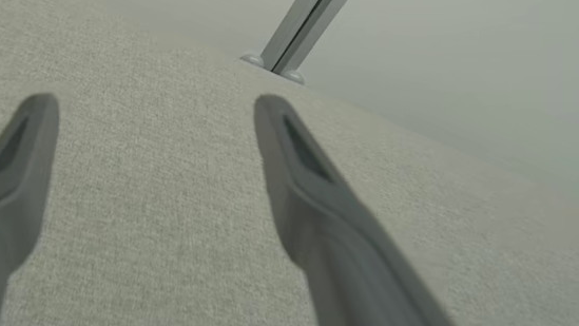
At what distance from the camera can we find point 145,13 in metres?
0.695

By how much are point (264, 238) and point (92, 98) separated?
0.414 feet

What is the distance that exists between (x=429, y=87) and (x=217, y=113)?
1.848ft

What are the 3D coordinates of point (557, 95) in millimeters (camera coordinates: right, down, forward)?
(402, -108, 884)

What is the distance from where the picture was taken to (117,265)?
226 mm

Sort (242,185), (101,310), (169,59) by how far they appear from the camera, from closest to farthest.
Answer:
(101,310) → (242,185) → (169,59)

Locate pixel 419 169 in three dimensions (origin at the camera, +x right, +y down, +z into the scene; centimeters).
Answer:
(10.0, 0.3, 45.4)

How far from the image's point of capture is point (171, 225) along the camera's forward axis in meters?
0.257

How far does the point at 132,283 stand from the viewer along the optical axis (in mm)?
224

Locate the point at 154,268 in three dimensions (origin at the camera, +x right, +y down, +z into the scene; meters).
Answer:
(-0.060, 0.048, 0.235)

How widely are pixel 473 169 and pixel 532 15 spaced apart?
15.01 inches

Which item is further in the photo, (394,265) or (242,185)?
(242,185)

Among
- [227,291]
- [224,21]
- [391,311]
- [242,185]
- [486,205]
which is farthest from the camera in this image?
[224,21]

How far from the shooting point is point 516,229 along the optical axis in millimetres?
465

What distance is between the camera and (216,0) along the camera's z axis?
70.4 centimetres

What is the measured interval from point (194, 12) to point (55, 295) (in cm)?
57.8

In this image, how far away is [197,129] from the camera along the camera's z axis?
12.80 inches

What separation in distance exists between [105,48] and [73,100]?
0.080 metres

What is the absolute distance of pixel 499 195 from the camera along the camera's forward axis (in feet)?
1.659

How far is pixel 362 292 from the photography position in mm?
73

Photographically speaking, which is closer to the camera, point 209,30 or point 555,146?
point 209,30

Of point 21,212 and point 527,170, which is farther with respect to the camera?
point 527,170

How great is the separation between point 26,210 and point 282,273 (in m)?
0.208
